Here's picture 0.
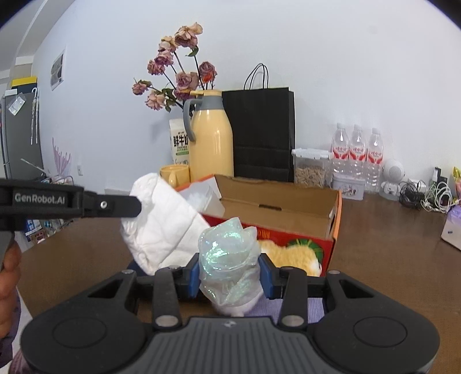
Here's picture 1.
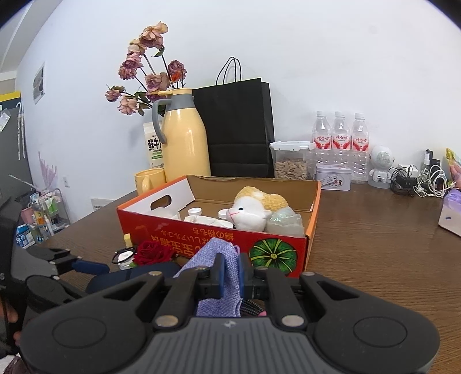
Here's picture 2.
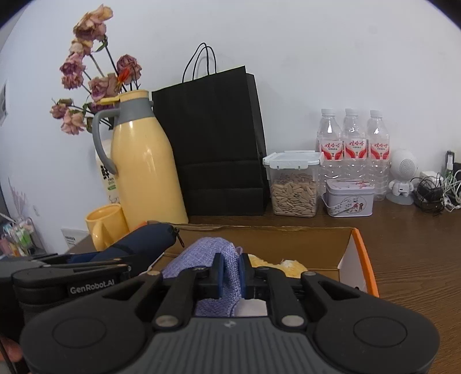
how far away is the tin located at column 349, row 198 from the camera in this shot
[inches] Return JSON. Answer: {"estimate_in": 15.5}
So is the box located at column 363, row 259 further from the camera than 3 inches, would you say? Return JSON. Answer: {"estimate": true}
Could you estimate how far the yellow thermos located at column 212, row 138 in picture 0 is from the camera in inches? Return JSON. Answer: {"estimate_in": 23.2}
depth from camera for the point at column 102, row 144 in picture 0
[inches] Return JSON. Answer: {"estimate_in": 46.7}
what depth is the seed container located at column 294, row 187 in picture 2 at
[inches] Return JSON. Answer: {"estimate_in": 16.5}
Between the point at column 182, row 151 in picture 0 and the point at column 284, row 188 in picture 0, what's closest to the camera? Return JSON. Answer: {"estimate": "point at column 284, row 188 in picture 0"}
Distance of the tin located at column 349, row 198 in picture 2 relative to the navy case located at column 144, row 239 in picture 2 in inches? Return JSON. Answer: {"estimate_in": 15.1}
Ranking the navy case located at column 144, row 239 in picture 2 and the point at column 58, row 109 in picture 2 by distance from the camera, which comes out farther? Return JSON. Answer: {"estimate": "point at column 58, row 109 in picture 2"}
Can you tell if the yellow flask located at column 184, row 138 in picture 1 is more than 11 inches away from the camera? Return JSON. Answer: {"estimate": true}
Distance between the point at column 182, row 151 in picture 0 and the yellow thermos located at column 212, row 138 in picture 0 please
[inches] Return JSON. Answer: {"estimate_in": 7.5}
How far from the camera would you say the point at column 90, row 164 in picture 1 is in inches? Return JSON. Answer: {"estimate_in": 44.9}
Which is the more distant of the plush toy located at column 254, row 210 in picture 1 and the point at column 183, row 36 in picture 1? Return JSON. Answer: {"estimate": "point at column 183, row 36 in picture 1"}
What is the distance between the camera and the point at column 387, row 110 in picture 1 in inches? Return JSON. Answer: {"estimate_in": 19.9}
